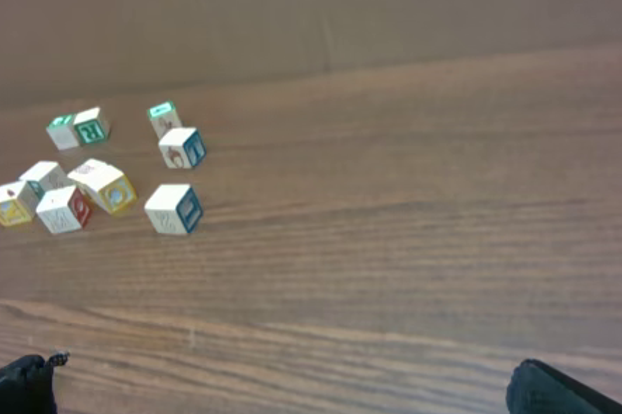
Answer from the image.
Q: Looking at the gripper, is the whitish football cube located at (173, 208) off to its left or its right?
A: left
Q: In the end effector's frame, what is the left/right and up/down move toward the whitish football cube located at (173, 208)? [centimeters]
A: left by 9.5 cm / down by 7.3 cm
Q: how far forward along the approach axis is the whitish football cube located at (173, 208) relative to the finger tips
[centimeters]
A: 25.5 cm
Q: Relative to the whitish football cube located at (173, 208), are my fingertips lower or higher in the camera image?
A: lower
